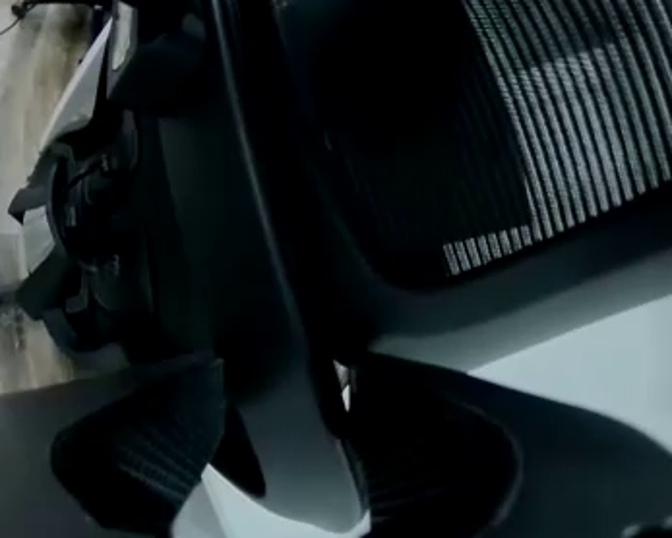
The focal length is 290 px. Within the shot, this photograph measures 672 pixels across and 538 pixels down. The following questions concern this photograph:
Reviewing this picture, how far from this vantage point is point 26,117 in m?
0.549

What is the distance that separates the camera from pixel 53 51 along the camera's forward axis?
591 millimetres

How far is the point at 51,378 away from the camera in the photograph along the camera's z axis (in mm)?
623

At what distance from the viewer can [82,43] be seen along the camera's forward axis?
697 mm

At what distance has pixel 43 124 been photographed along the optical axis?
24.09 inches

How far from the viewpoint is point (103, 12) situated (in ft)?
2.207
